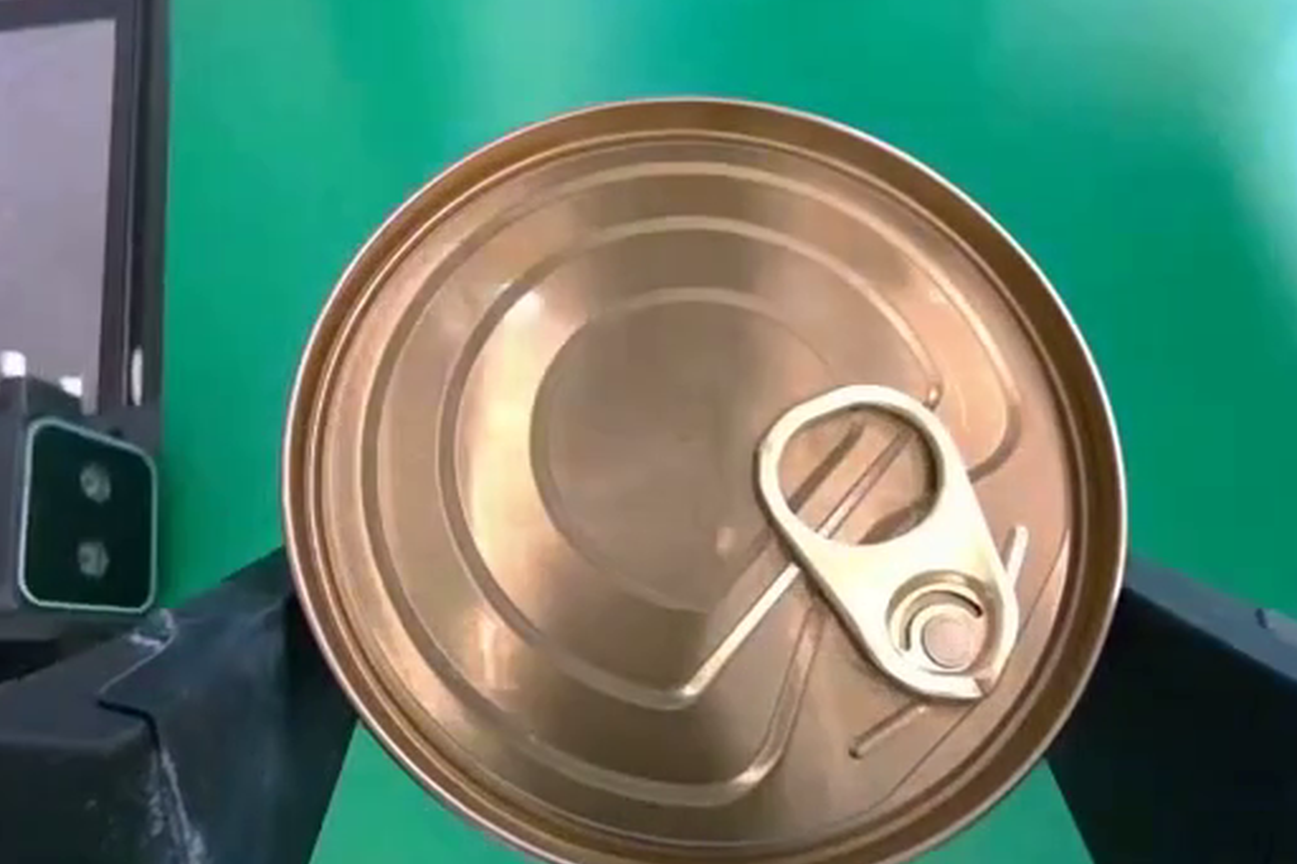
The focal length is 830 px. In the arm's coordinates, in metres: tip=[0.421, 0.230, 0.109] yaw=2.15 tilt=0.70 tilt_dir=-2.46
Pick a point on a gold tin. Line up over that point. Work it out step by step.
Gold tin: pixel (702, 490)
Spot straight below the gripper: (702, 556)
Gap right in the picture ≈ 0.000 m
Gap up in the picture ≈ 0.001 m
Picture right, in the arm's axes = (cos(yaw), sin(yaw)) = (cos(2.15), sin(2.15)) = (-0.547, 0.837)
Picture up, in the arm's axes = (-sin(yaw), cos(yaw)) = (-0.837, -0.547)
Move = gap right · picture right + gap up · picture up = 0.000 · (-0.547, 0.837) + 0.001 · (-0.837, -0.547) = (-0.001, -0.001) m
Goal = tip + move = (0.421, 0.230) + (-0.001, -0.001) = (0.420, 0.229) m
Distance to move = √((-0.001)² + (-0.001)²) = 0.001 m
Lined up already (within 0.02 m)? 0.001 < 0.02, so yes
